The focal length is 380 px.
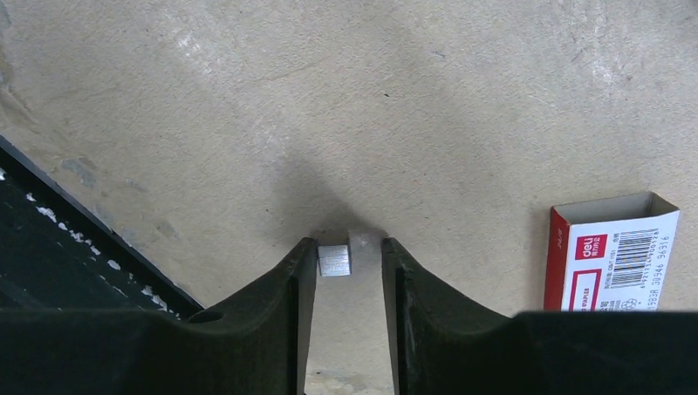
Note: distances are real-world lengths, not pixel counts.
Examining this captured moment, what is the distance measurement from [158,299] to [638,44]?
20.2 centimetres

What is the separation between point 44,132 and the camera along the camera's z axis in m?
0.134

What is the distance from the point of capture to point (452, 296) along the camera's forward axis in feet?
0.286

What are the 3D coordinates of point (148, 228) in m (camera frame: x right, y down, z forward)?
(-0.080, 0.012, 0.151)

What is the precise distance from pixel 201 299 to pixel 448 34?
0.144 m

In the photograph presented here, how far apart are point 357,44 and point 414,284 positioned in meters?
0.076

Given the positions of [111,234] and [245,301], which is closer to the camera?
[245,301]

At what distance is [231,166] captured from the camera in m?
0.139

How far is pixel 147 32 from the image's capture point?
0.120 metres

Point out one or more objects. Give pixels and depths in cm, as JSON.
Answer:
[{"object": "red-and-white printed box", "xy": [611, 252], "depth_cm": 13.3}]

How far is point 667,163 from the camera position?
0.135 metres

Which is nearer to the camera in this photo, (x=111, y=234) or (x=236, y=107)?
(x=236, y=107)

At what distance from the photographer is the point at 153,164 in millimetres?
139

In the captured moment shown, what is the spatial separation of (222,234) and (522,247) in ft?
0.394

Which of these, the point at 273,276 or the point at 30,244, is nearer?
the point at 273,276

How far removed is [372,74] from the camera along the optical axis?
0.124 m

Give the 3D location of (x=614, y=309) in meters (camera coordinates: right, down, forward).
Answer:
(0.104, 0.044, 0.144)

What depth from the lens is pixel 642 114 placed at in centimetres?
12.7
